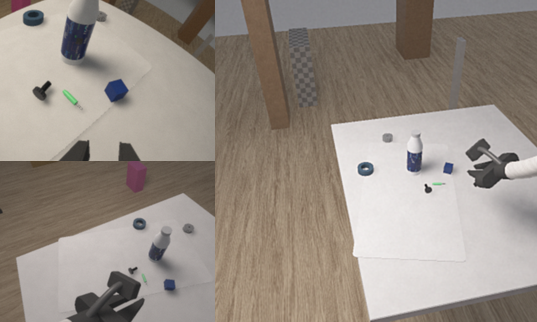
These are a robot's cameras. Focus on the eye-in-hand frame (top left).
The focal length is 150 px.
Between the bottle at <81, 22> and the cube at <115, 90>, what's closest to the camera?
the bottle
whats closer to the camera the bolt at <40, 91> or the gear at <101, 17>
the bolt
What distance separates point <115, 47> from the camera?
about 0.37 meters
